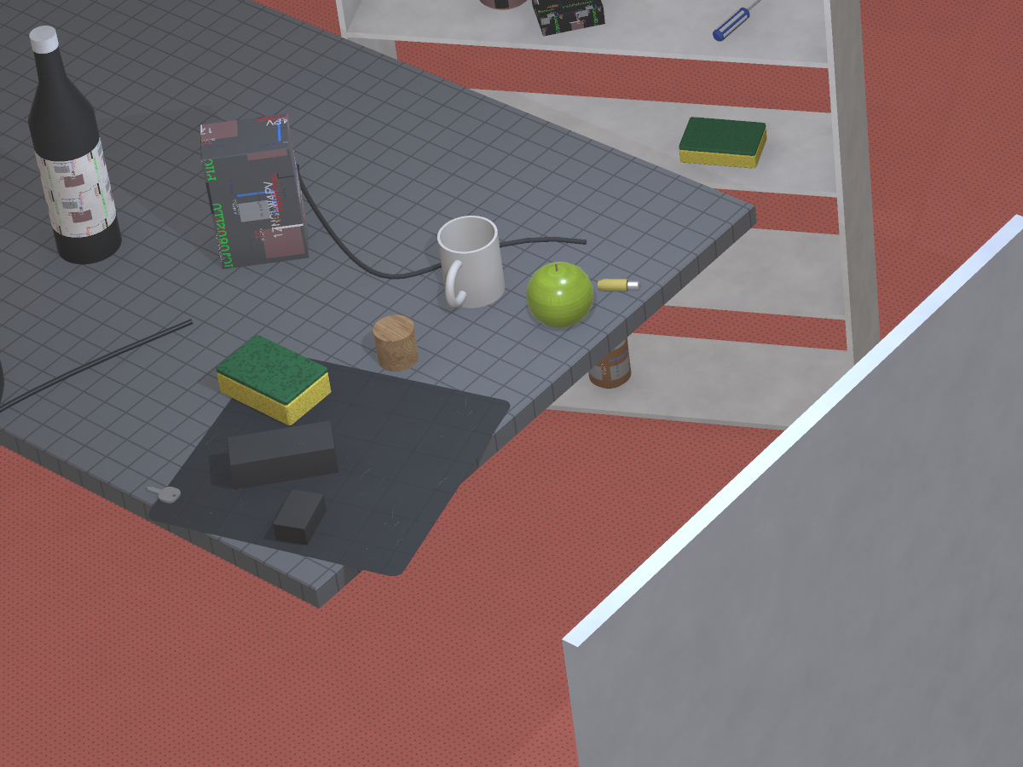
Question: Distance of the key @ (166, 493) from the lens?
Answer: 4.27 m

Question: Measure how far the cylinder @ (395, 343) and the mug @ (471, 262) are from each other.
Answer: 0.13 m

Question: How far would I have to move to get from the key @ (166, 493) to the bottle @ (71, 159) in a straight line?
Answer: 0.46 m

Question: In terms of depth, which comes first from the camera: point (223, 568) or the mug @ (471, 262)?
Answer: The mug @ (471, 262)

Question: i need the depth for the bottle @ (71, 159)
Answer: 4.50 m

